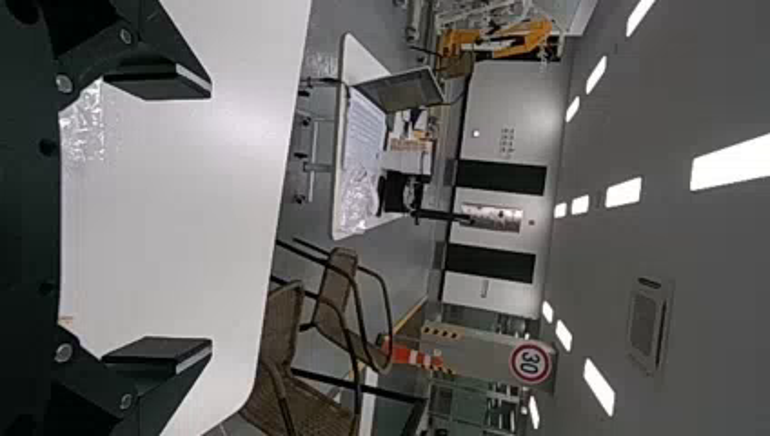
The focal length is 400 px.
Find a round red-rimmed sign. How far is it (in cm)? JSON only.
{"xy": [531, 358], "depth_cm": 446.1}
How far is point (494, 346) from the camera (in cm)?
757.0
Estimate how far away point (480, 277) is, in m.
10.25
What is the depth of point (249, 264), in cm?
58.6
